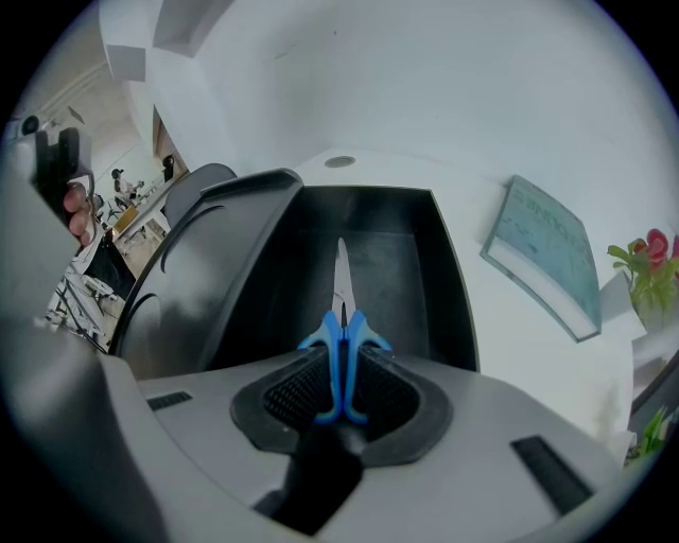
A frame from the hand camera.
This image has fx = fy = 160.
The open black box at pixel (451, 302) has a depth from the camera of 8.5 cm.
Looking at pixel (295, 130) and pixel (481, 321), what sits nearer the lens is pixel (481, 321).
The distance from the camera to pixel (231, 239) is 10.2 cm.
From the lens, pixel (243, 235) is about 10.1 cm away.
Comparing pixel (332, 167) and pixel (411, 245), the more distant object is pixel (332, 167).
